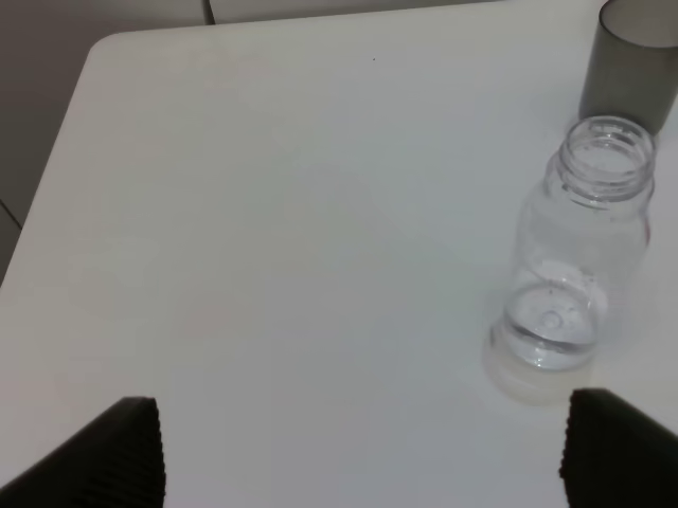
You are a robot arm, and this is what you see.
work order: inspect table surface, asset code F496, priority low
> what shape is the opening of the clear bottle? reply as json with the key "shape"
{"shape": "round"}
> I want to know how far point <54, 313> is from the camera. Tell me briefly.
42.4 cm.
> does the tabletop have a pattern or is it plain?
it's plain white with no real pattern on it.
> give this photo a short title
items on a white tabletop
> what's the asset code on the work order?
the asset code is F496.
